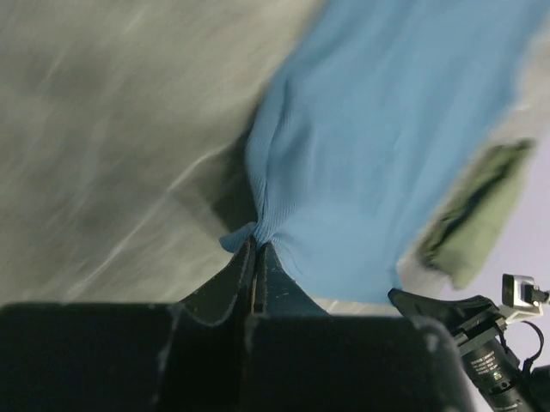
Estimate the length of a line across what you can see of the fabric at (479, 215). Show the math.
Real span ≈ 24.1 cm
Edge pixels: (441, 270), (530, 142)
Span in pixels = sqrt((530 - 441)^2 + (270 - 142)^2) = 156 px
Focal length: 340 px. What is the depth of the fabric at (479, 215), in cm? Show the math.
Distance = focal length * real span / span in pixels = 340 * 24.1 / 156 = 52.5 cm
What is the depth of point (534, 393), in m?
0.371
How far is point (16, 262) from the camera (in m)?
0.153
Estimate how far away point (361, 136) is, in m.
0.269
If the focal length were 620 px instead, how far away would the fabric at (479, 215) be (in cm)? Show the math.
Distance = focal length * real span / span in pixels = 620 * 24.1 / 156 = 95.8 cm
